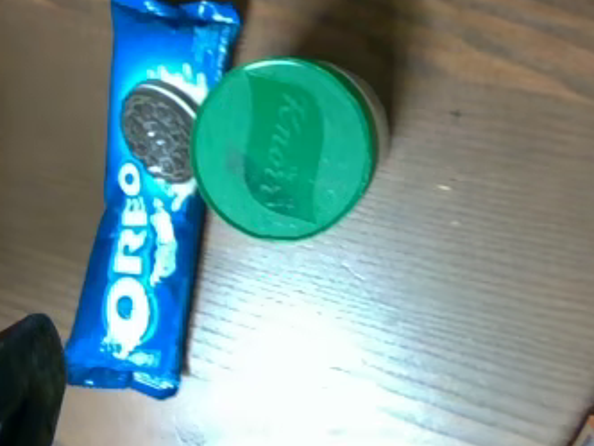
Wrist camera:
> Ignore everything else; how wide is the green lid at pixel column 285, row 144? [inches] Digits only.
2.6
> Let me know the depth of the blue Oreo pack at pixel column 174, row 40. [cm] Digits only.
26.4
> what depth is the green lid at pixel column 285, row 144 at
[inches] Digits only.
7.9
